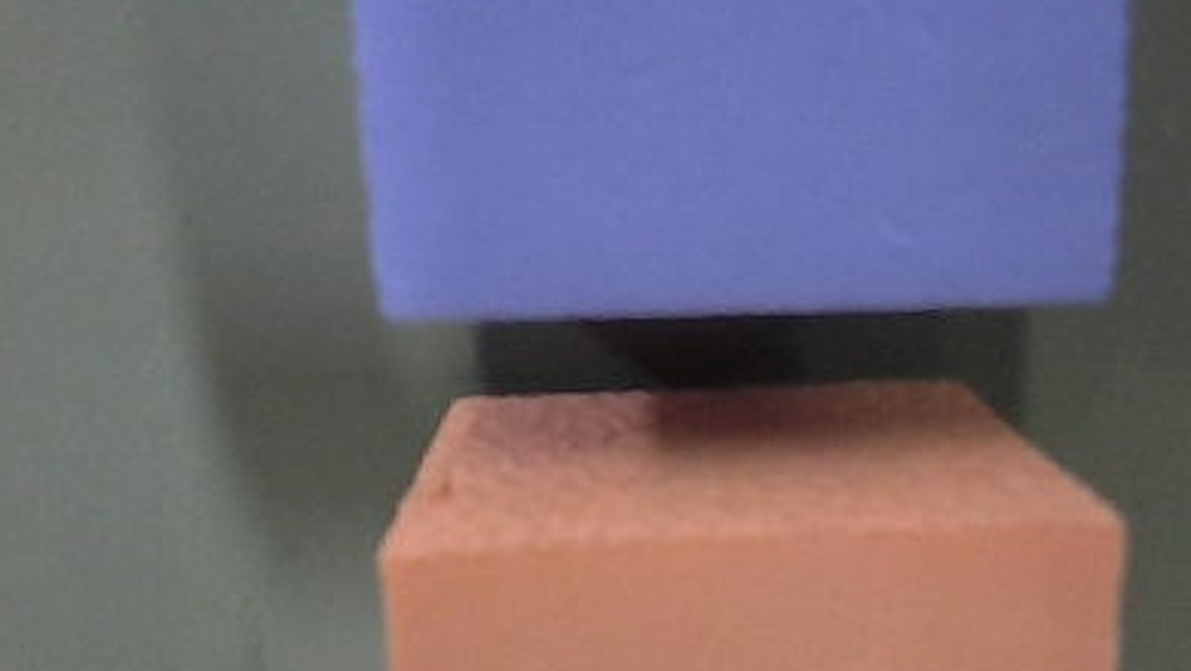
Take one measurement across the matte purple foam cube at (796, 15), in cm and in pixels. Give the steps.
True size ≈ 5.8 cm
Endpoints: (353, 15), (1125, 15)
Size in pixels = 1125 - 353 = 772 px
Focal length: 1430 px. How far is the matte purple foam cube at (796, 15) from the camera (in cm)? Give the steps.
Depth = focal length · true size / size in pixels = 1430 · 5.8 / 772 = 10.7 cm
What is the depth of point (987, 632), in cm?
11.0
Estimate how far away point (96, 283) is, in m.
0.177
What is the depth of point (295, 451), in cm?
18.3
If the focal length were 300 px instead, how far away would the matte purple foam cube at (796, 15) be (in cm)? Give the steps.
Depth = focal length · true size / size in pixels = 300 · 5.8 / 772 = 2.3 cm
